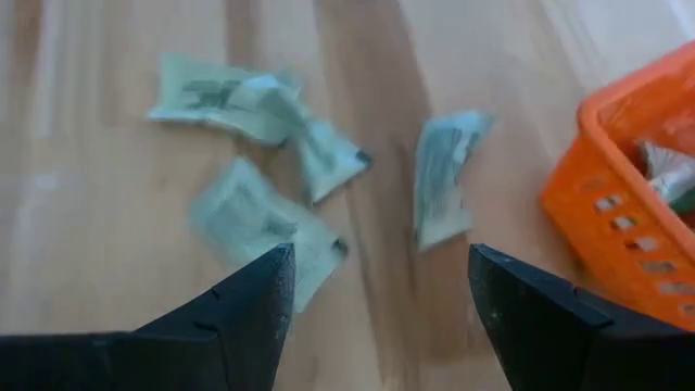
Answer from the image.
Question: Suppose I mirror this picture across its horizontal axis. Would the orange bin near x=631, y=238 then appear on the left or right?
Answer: Right.

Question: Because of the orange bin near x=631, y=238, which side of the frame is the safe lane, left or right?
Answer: Left.

